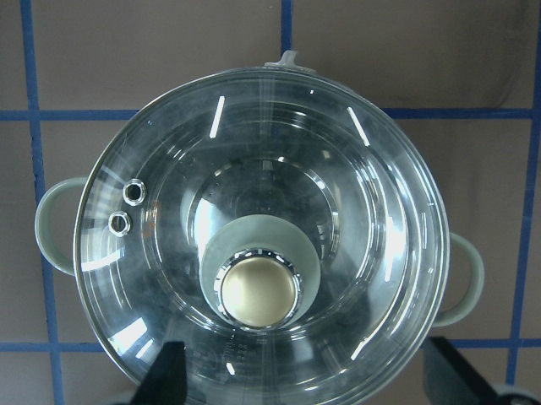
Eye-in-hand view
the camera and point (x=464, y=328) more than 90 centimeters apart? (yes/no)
no
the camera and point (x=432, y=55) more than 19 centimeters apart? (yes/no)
yes
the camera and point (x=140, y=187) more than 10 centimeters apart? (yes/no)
yes
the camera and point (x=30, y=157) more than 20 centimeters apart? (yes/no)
yes
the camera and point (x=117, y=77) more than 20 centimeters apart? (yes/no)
yes
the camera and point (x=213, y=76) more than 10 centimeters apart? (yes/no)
yes
